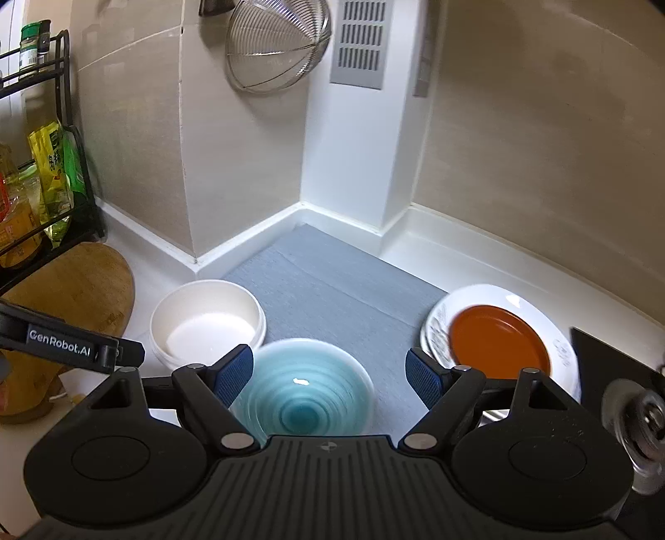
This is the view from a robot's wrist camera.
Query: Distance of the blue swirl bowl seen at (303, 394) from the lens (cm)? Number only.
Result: 28.6
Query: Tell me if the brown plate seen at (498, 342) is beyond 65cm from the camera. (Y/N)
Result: N.
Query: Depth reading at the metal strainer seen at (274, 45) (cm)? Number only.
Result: 25.8
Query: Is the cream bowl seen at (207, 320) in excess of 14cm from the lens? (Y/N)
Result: Y.
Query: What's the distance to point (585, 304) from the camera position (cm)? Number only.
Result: 43.7
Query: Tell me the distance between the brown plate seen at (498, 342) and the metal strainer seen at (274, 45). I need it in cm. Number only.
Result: 43.8
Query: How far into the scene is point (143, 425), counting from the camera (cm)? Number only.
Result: 5.6
